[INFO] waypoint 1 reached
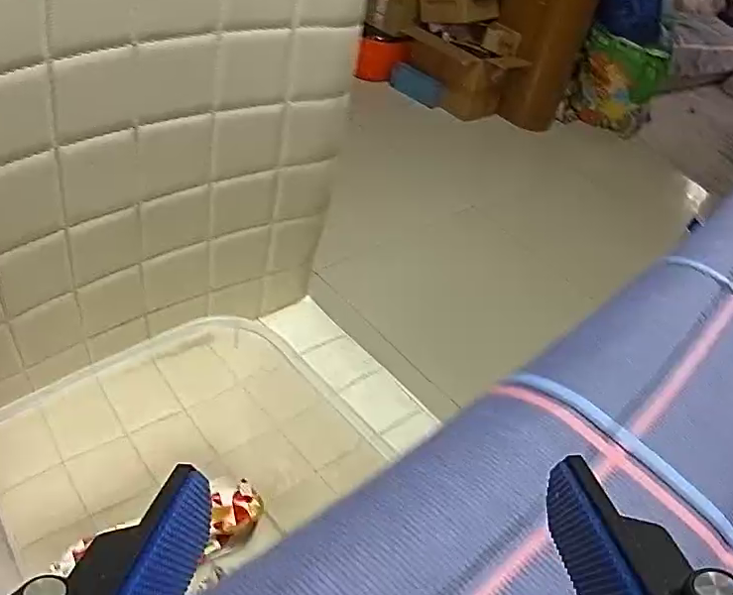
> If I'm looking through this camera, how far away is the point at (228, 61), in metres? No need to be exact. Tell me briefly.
It's roughly 0.42 m from the lens.
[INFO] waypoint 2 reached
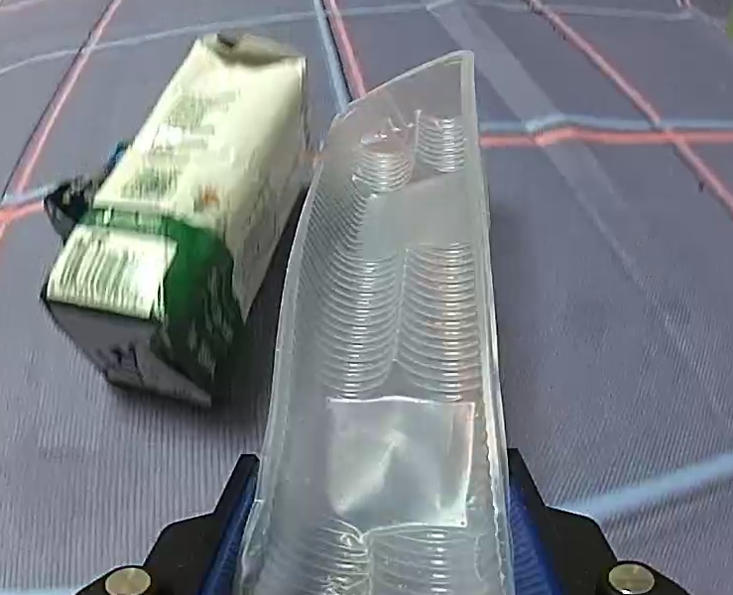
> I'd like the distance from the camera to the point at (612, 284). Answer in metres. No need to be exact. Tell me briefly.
It's about 0.19 m away.
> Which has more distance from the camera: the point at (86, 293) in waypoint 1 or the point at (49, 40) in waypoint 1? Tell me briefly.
The point at (86, 293) in waypoint 1 is deeper.
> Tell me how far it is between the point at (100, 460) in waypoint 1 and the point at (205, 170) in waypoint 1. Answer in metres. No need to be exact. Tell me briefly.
My estimate is 0.26 m.
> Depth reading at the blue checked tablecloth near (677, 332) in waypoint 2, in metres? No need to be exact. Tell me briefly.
I'd say 0.18 m.
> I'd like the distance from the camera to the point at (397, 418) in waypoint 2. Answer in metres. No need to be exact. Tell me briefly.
Its depth is about 0.13 m.
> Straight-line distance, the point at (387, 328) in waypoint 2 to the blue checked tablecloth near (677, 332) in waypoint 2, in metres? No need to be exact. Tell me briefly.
I'd say 0.10 m.
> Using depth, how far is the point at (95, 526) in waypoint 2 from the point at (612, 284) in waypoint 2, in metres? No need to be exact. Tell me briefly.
That's roughly 0.17 m.
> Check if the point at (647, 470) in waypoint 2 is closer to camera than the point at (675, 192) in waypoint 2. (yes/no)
yes
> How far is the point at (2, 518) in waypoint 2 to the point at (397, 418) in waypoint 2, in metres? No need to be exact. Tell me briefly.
0.11 m
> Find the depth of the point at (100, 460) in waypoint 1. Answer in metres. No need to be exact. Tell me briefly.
Roughly 0.47 m.
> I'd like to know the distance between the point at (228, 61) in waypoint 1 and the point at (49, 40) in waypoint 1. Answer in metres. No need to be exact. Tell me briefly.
I get 0.14 m.
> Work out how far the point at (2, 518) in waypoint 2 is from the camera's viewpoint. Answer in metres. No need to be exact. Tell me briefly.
I'd say 0.13 m.
